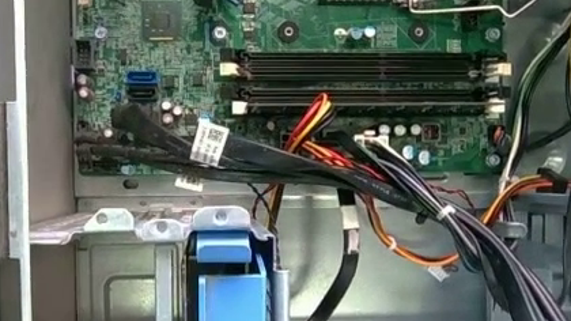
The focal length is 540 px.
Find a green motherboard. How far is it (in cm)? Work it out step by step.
Pixel: (299, 19)
Edges: (75, 19), (500, 19)
Size in pixels = 500 − 75 = 425 px
Physical size ≈ 24.1 cm
Distance from the camera = focal length × physical size ÷ size in pixels = 540 × 24.1 ÷ 425 = 30.6 cm
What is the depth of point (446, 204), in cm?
24.4
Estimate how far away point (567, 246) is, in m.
0.24
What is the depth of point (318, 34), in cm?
30.4
